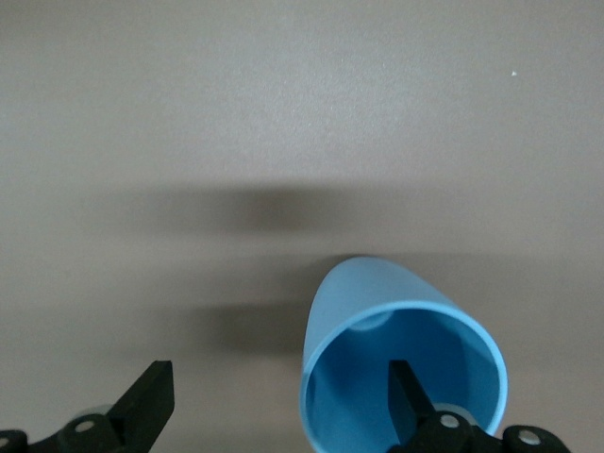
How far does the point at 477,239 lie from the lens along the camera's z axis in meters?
0.235

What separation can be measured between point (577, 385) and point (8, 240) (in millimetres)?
401

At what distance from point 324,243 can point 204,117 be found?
0.106 metres

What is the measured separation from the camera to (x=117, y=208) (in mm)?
229

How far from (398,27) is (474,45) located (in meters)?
0.045

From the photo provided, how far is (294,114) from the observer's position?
0.217 m

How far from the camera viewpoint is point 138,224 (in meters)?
0.231

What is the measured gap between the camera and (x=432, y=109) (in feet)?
0.712

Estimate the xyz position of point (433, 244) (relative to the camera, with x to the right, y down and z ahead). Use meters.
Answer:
(0.083, 0.009, 0.236)

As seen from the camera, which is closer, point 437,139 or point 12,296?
point 437,139

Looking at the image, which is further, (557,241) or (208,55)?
(557,241)

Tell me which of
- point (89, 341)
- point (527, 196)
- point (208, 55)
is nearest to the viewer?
point (208, 55)

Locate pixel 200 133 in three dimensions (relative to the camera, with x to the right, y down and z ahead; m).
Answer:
(-0.063, -0.058, 0.219)

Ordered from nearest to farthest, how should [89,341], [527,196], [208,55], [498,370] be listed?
[498,370], [208,55], [527,196], [89,341]

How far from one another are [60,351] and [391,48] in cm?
29.2

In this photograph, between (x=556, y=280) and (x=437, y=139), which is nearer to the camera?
(x=437, y=139)

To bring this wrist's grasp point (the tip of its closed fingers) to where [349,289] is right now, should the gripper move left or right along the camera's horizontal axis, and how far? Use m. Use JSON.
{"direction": "right", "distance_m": 0.032}

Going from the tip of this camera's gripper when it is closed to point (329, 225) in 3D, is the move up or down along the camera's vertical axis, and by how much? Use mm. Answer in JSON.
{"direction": "up", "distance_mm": 66}

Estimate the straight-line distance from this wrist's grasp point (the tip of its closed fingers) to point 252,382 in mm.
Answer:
108

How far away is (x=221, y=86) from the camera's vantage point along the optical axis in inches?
8.38

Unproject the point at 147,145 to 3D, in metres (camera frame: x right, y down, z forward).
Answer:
(-0.095, -0.051, 0.220)

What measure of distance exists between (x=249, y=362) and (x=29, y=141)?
19.8cm

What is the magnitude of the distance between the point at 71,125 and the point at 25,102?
0.028 meters

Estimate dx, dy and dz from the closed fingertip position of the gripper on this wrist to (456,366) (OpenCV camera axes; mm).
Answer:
(86, 6, 18)

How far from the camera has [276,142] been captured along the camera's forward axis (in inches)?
8.69

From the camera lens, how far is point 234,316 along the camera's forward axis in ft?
0.810

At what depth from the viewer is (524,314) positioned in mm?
248
